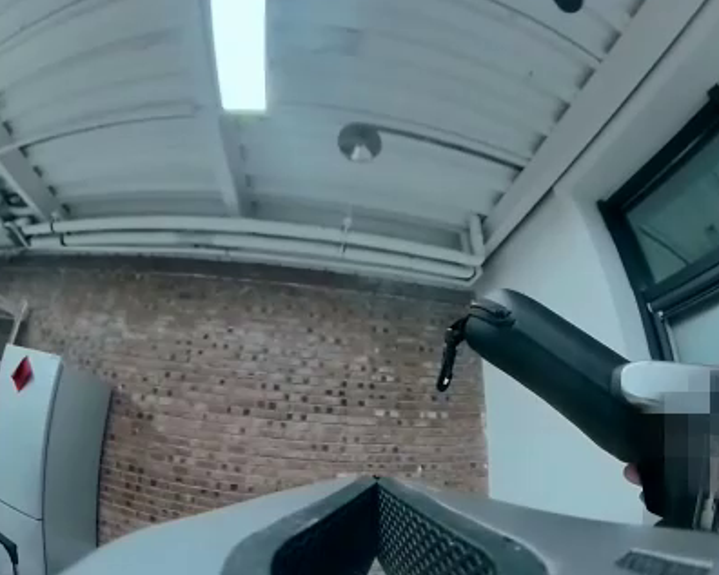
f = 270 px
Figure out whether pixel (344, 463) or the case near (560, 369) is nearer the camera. The closer one is the case near (560, 369).
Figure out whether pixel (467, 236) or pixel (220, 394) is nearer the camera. The closer one is pixel (220, 394).
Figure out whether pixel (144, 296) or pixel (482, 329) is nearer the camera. The closer one is pixel (482, 329).
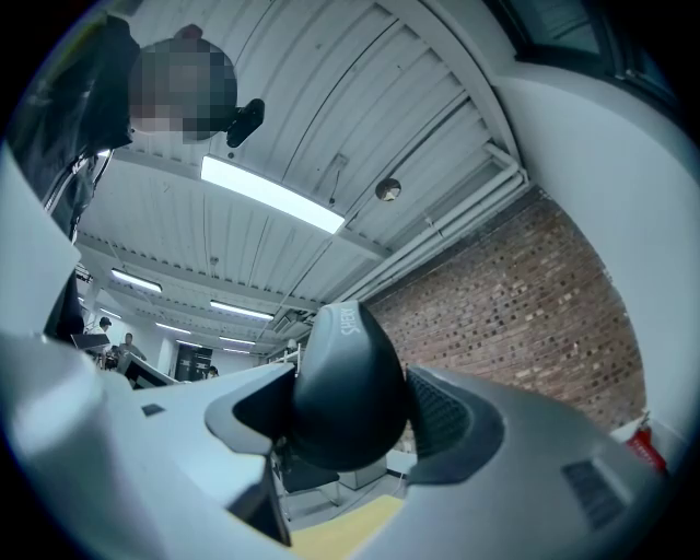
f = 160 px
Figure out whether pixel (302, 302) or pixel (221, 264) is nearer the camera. The closer one is pixel (221, 264).
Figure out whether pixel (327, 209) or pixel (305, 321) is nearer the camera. The closer one is pixel (327, 209).
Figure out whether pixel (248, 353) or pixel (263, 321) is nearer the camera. The closer one is pixel (263, 321).
